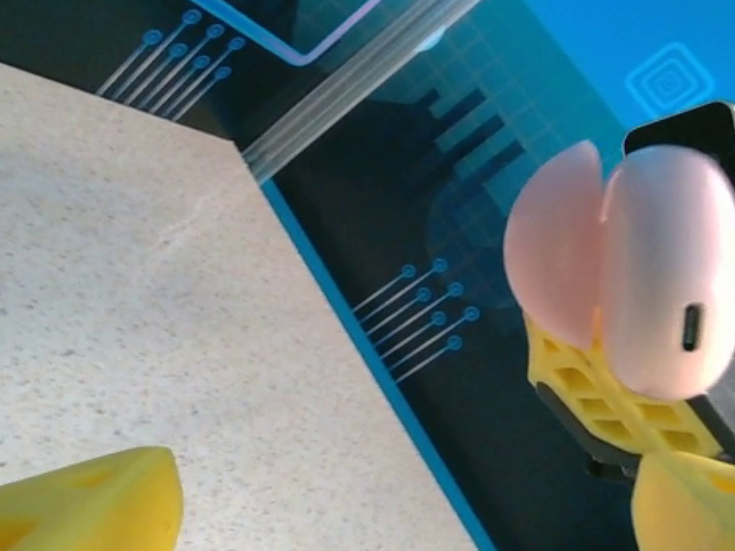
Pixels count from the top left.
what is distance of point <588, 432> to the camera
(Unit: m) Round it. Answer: 0.18
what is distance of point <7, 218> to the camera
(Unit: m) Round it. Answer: 0.44
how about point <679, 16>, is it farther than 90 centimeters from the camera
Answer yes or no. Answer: no
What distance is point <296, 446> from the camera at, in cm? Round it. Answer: 55
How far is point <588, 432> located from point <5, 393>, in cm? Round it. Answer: 33
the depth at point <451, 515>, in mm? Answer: 703
